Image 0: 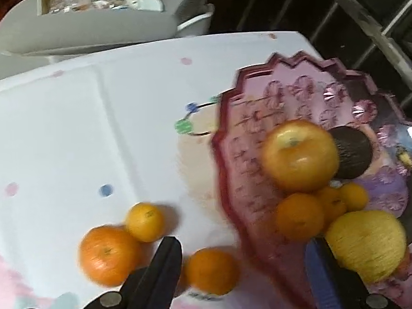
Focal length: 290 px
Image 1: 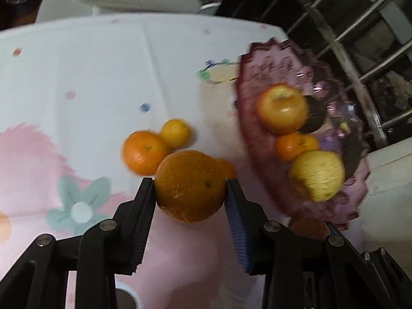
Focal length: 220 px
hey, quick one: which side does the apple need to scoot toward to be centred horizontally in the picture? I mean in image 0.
left

